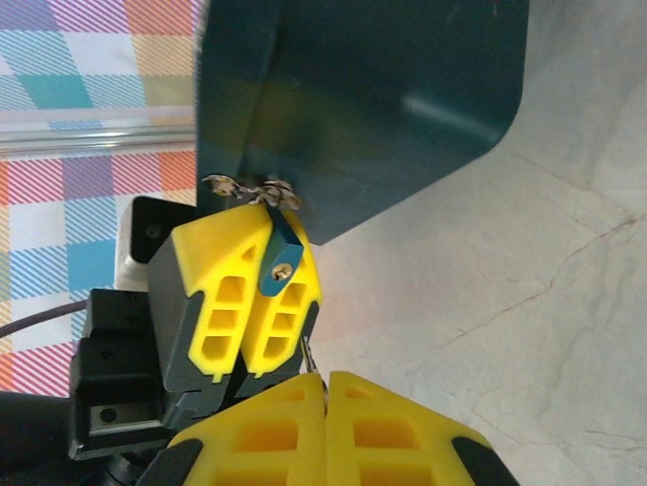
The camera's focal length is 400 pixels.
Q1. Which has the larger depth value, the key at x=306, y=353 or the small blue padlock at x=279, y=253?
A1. The key

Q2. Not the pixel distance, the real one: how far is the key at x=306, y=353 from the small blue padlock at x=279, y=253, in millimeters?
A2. 53 mm

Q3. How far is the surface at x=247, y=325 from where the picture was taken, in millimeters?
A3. 158 mm

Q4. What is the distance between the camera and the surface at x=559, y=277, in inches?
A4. 5.5 in

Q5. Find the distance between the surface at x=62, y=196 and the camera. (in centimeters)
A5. 74.1 cm

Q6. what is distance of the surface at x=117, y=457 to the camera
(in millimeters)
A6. 183 mm

